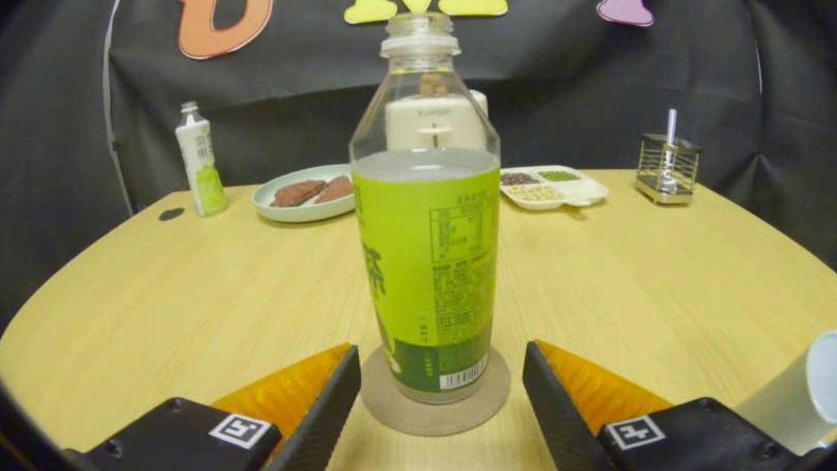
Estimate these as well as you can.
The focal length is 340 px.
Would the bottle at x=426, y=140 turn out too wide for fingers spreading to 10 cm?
No.
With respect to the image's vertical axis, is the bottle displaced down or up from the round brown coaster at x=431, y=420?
Up.
